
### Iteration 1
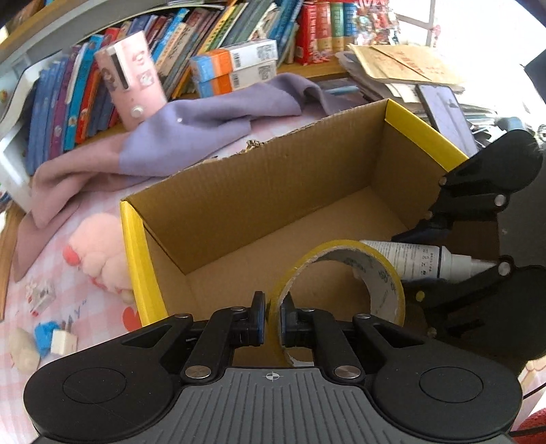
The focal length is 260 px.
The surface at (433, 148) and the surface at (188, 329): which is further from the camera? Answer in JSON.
{"estimate": "surface at (433, 148)"}

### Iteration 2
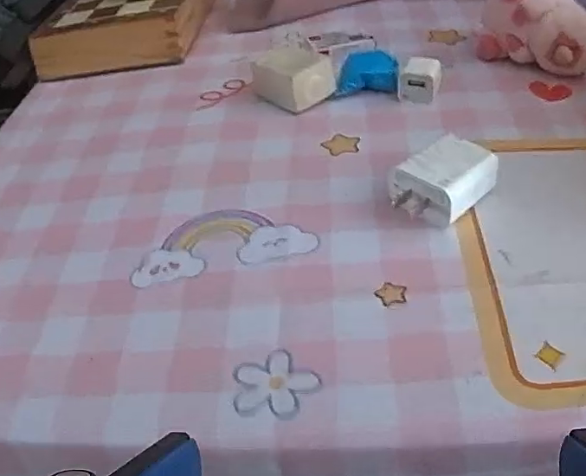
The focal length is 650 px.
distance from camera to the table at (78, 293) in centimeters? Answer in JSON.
{"estimate_cm": 34.9}
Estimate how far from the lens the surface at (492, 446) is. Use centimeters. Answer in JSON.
{"estimate_cm": 25.2}
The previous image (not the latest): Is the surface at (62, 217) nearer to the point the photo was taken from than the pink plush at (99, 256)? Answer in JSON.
{"estimate": false}
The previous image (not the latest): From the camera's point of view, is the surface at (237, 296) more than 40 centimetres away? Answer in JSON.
{"estimate": false}
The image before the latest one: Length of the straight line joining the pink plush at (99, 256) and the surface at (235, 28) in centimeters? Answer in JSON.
{"estimate_cm": 43.1}
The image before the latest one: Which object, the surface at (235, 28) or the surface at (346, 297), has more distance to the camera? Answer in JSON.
{"estimate": "surface at (235, 28)"}
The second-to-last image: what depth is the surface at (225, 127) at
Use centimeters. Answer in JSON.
{"estimate_cm": 34.4}
